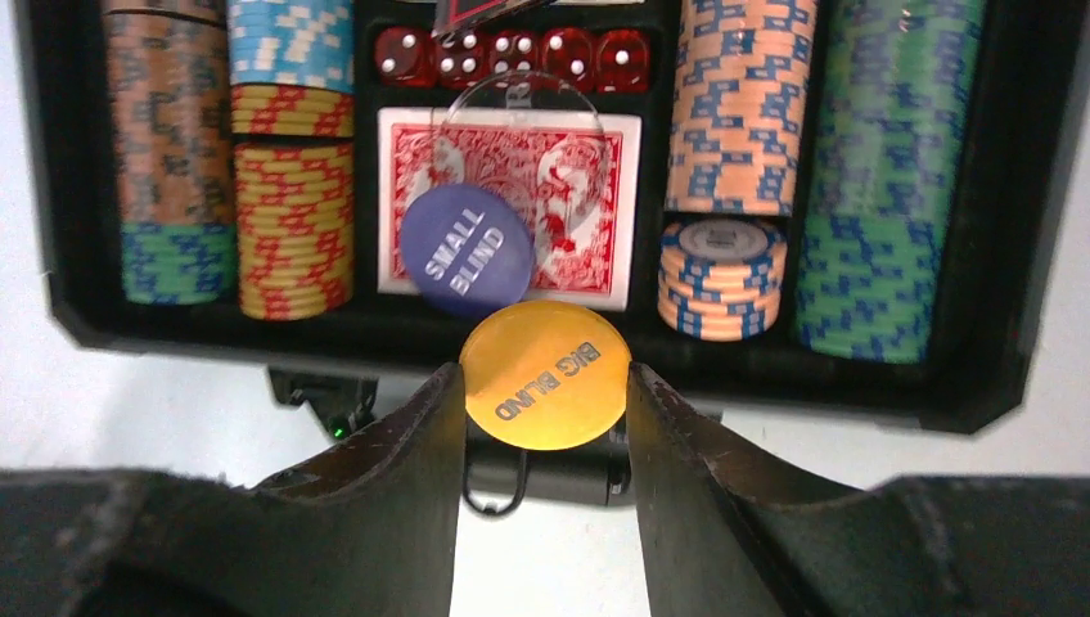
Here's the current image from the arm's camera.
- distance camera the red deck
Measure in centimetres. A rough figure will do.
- 18 cm
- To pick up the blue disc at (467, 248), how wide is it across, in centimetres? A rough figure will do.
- 5 cm
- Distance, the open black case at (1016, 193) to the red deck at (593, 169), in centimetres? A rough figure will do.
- 12 cm
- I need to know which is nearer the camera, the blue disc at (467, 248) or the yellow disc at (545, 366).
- the yellow disc
